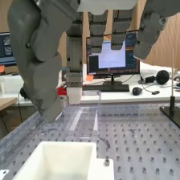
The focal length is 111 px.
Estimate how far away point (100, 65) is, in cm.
114.0
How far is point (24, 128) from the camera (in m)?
0.38
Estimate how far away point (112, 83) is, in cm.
110.3
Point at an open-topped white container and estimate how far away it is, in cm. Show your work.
Location: (65, 154)
Edges: (26, 160), (112, 160)
Size in the image = 112 - 26 = 86 px
Real size: about 15.6 cm
Depth = focal length * real size / size in the image = 111 * 15.6 / 86 = 20.1 cm
